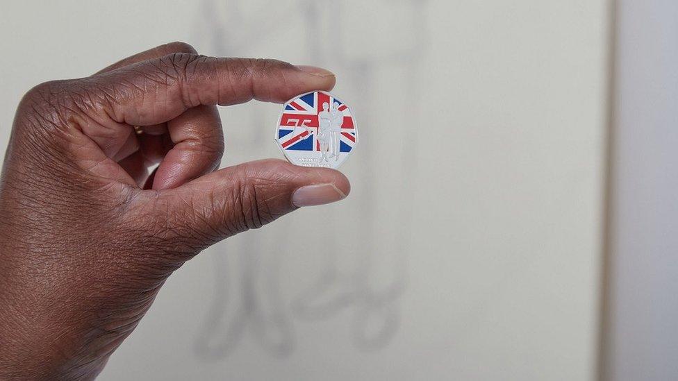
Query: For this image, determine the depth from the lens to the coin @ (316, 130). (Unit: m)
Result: Approx. 0.298 m
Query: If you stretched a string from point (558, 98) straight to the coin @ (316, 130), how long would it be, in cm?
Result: Approx. 13.9 cm
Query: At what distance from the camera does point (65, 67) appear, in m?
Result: Approx. 0.393 m
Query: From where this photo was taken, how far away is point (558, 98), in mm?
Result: Approx. 389 mm
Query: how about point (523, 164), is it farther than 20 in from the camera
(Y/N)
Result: N
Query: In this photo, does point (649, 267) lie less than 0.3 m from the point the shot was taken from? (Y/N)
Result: N
